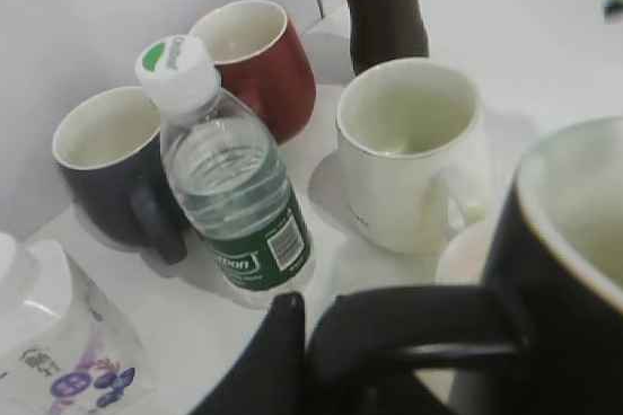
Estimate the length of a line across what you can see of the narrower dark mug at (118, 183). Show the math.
Actual size ≈ 10.8 cm
Endpoints: (94, 96), (136, 247)
Apparent size = sqrt((136 - 94)^2 + (247 - 96)^2) = 157 px
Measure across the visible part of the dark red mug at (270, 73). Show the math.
Actual size ≈ 11.3 cm
Endpoints: (228, 4), (303, 128)
Apparent size = sqrt((303 - 228)^2 + (128 - 4)^2) = 145 px
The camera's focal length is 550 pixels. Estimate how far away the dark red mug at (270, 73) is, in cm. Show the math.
Distance = focal length * actual size / apparent size = 550 * 11.3 / 145 = 42.9 cm
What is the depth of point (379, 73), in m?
0.342
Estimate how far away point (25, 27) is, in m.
0.366
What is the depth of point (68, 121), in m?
0.374
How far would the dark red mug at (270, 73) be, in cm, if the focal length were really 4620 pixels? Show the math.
Distance = focal length * actual size / apparent size = 4620 * 11.3 / 145 = 360.0 cm
